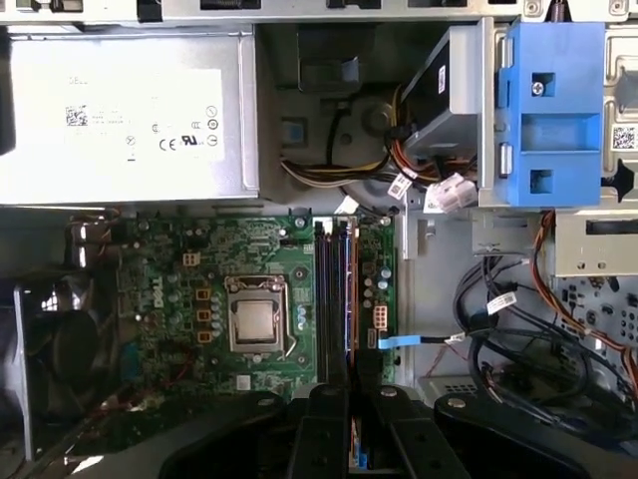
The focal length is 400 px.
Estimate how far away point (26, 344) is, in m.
0.195
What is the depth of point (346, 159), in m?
0.339
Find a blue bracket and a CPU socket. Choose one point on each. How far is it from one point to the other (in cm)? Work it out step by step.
Blue bracket: at (553, 111), depth ≈ 17.6 cm
CPU socket: at (256, 319), depth ≈ 33.4 cm
Offset in the image plane ≈ 20.2 cm
Depth offset = 33.4 − 17.6 = 15.8 cm
Distance = √(offset in the image plane² + depth offset²) = √(20.2² + 15.8²) = 25.6 cm
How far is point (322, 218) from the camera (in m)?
0.332
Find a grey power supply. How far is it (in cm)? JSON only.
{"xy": [121, 120], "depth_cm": 18.6}
